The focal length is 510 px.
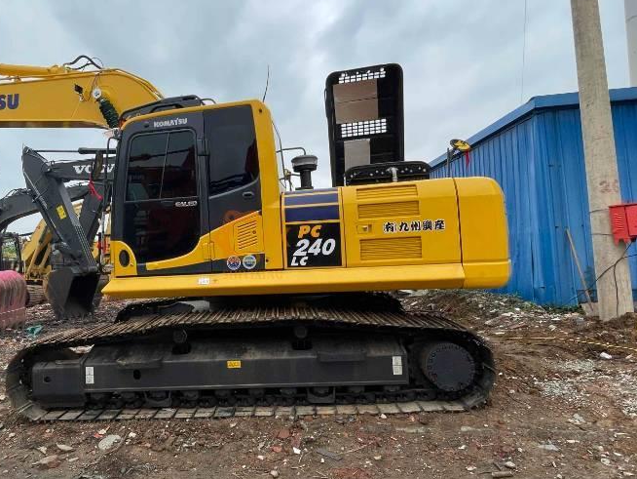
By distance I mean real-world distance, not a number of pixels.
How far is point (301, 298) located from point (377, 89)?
8.03 ft

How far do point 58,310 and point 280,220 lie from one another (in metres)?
7.00

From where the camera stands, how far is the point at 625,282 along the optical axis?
6.86m

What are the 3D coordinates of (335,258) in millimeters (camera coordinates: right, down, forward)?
(129, 157, 4385)

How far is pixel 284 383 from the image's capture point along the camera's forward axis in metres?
4.26

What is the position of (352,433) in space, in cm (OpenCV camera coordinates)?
(24, 147, 393)

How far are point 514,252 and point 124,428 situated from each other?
25.5 ft

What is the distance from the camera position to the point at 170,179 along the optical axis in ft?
14.3

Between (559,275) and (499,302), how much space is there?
103 centimetres

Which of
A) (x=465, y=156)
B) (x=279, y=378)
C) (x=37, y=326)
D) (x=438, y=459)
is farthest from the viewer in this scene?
(x=465, y=156)

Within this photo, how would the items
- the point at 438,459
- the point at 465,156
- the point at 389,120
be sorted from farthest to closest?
the point at 465,156, the point at 389,120, the point at 438,459

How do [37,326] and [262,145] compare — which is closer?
[262,145]

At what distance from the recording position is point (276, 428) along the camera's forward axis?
13.1 ft

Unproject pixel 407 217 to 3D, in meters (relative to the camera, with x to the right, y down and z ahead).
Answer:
(0.73, -0.19, 4.41)

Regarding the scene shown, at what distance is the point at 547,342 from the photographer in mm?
6469

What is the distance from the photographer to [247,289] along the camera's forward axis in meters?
4.28

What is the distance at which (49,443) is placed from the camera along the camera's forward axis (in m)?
3.80

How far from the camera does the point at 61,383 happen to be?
418 cm

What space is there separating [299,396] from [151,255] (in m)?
1.79

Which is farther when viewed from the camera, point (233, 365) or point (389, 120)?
point (389, 120)

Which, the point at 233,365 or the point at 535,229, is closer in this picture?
the point at 233,365

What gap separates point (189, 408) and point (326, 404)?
3.85 ft

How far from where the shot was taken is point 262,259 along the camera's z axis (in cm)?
433
